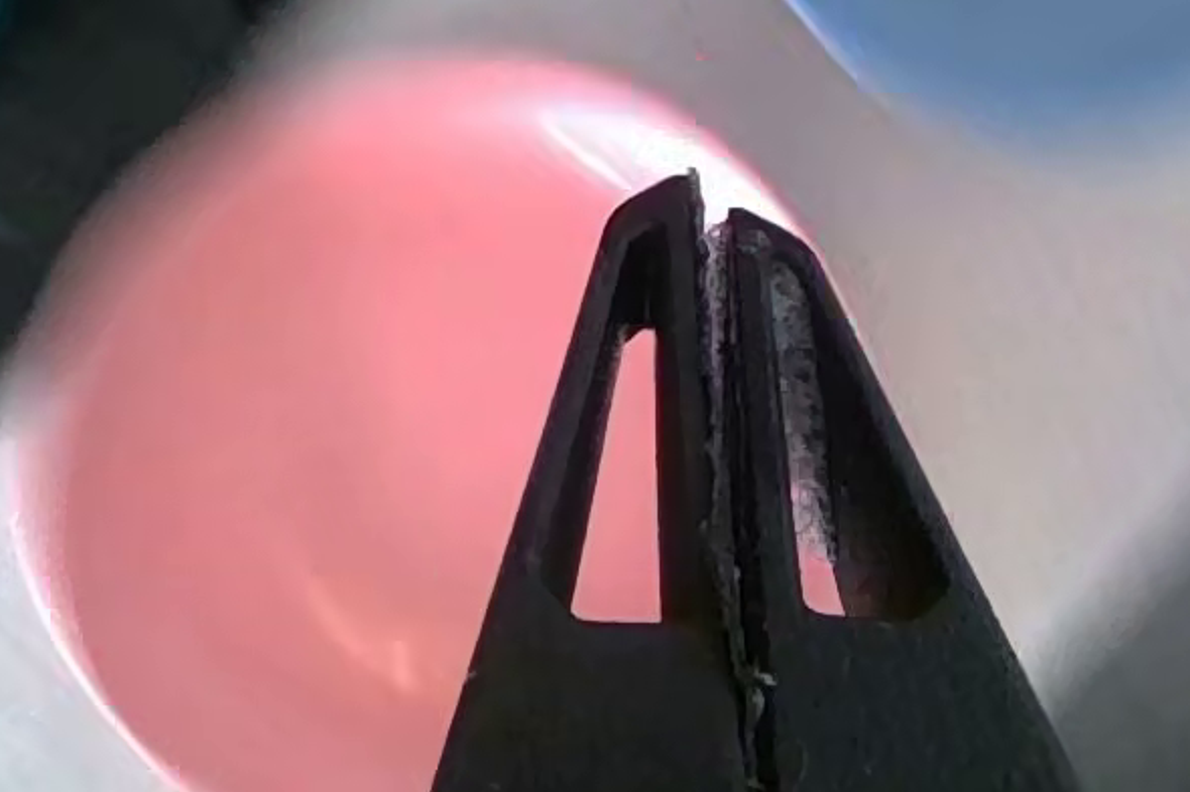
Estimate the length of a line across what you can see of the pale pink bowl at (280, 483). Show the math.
Real size ≈ 20.1 cm
Edges: (131, 738), (528, 64)
Size in the image = √((528 − 131)² + (738 − 64)²) = 782 px
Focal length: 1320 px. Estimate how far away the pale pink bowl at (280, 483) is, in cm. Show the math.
Distance from the camera = focal length × real size / size in the image = 1320 × 20.1 / 782 = 33.9 cm
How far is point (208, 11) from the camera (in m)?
0.310
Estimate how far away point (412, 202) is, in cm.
32.5
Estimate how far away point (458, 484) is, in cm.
34.3
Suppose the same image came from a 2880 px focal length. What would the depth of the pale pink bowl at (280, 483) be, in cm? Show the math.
Distance from the camera = focal length × real size / size in the image = 2880 × 20.1 / 782 = 74.0 cm
